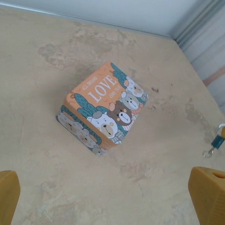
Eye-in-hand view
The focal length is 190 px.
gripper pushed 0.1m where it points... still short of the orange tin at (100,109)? yes
